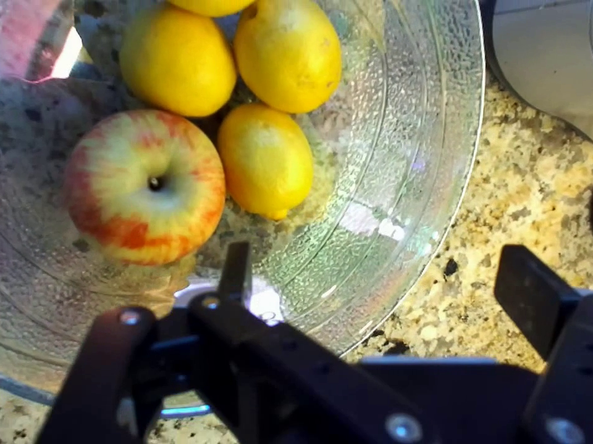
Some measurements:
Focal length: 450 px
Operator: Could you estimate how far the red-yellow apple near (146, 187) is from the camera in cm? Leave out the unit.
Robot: 22.5
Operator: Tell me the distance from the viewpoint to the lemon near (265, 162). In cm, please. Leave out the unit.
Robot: 25.2
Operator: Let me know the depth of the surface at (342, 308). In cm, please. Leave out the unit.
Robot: 28.2
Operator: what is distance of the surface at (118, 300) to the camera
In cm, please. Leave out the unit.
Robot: 28.7
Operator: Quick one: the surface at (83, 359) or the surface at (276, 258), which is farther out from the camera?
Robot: surface at (276, 258)
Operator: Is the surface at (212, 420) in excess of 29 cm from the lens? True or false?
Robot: True.
